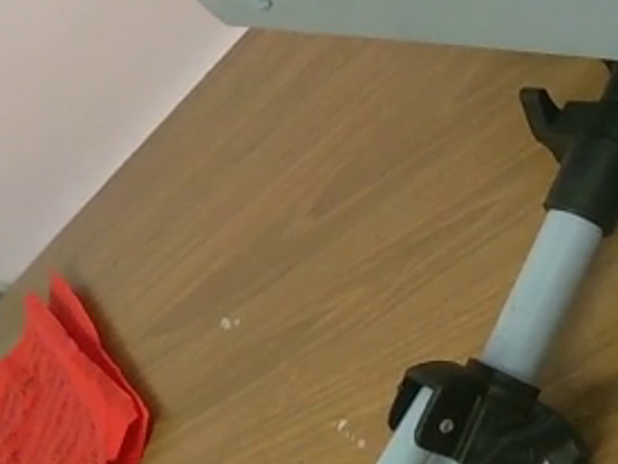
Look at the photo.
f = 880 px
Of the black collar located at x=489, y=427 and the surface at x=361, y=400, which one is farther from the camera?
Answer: The surface at x=361, y=400.
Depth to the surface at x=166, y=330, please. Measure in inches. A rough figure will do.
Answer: 22 inches.
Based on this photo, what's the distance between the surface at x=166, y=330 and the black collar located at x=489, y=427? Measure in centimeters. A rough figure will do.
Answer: 34 centimeters.
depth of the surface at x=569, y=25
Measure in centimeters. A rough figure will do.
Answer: 24 centimeters.
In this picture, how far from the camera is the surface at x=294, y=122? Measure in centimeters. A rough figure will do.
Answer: 53 centimeters.
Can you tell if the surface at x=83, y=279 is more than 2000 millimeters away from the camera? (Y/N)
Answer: N.
